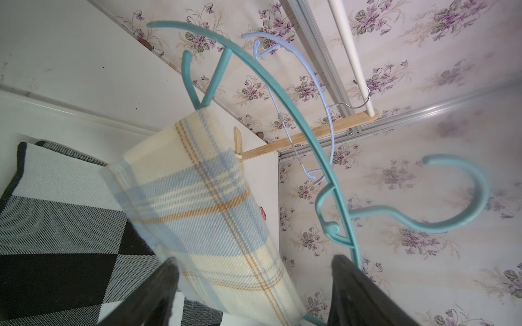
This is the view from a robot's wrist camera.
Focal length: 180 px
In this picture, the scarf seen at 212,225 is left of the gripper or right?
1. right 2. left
2
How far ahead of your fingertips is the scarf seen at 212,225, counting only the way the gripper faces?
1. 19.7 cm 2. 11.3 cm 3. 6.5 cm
3
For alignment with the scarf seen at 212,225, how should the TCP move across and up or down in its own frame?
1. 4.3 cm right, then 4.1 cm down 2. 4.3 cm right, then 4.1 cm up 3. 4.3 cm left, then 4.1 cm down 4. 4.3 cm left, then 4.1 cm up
3
